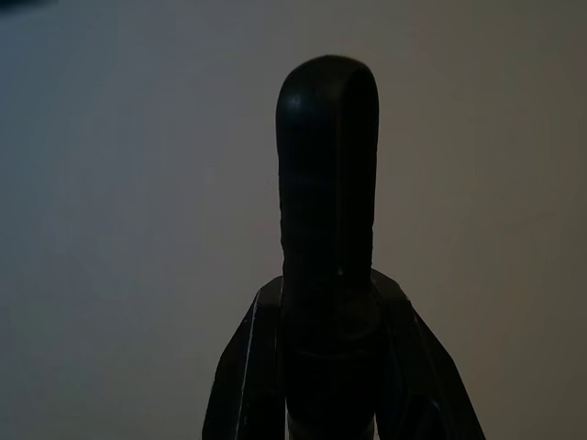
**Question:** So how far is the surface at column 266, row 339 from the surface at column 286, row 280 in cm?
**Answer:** 1.2

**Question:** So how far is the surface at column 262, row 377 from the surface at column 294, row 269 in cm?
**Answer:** 2.0

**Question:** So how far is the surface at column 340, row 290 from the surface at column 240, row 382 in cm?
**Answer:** 2.4

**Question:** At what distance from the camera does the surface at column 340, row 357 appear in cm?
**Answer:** 7.2

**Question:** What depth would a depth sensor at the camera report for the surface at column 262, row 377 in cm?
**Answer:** 6.5

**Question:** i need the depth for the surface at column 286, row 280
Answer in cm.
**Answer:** 7.0

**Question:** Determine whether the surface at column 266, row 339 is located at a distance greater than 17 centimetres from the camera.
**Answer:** No.

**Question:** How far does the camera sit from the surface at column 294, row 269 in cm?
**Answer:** 6.7

